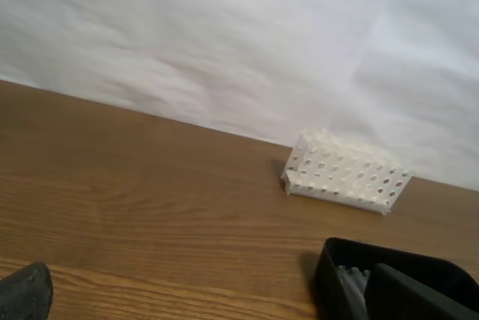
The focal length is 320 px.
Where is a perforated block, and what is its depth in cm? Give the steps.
Pixel: (345, 171)
Opposite edges: (288, 158), (406, 183)
Apparent size = √((406 − 288)² + (183 − 158)²) = 121 px
Physical size ≈ 18.7 cm
Depth = focal length × physical size / apparent size = 320 × 18.7 / 121 = 49.5 cm
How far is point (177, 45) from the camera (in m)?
0.56
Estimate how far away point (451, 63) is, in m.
0.59
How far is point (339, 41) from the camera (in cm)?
56.5
